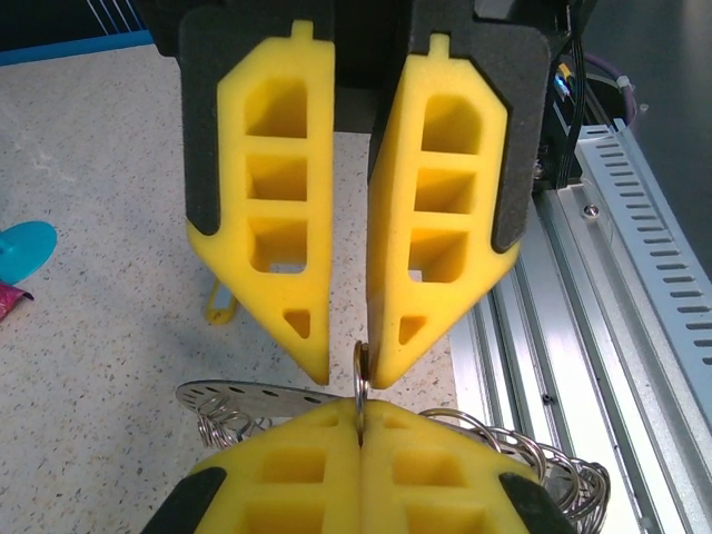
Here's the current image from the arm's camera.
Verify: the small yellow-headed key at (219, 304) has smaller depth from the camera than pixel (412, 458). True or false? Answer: false
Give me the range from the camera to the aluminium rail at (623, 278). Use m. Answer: about 0.279 m
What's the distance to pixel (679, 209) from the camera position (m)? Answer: about 0.304 m
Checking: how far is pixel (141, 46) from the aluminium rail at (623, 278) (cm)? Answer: about 64.3 cm
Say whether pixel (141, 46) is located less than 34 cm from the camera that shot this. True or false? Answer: false
